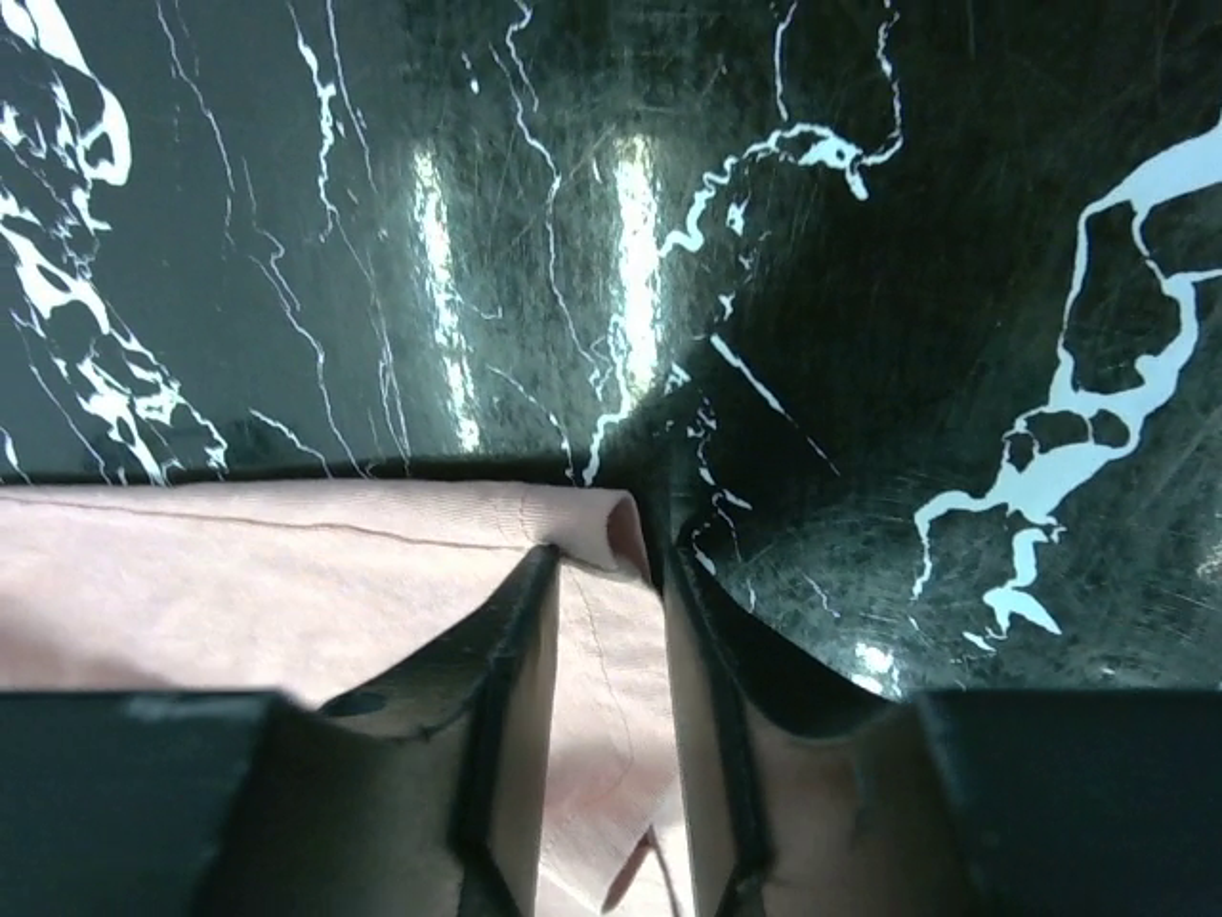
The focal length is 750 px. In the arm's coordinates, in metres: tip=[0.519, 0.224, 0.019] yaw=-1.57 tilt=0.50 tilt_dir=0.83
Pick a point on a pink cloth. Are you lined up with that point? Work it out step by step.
Pink cloth: at (298, 587)
Going straight down, the gripper lands at: (609, 564)
Offset right in the picture ~ -0.095 m
Offset up in the picture ~ -0.039 m
Picture right, in the arm's axes = (cos(yaw), sin(yaw)) = (cos(-1.57), sin(-1.57)) = (0.001, -1.000)
Picture up, in the arm's axes = (-sin(yaw), cos(yaw)) = (1.000, 0.001)
Move = offset right * picture right + offset up * picture up = -0.095 * (0.001, -1.000) + (-0.039) * (1.000, 0.001) = (-0.039, 0.095) m
New position = tip + move = (0.519, 0.224) + (-0.039, 0.095) = (0.480, 0.319) m
Length of the move = sqrt((-0.039)**2 + 0.095**2) = 0.103 m
Lined up (within 0.02 m)? 0.103 >= 0.02, so no
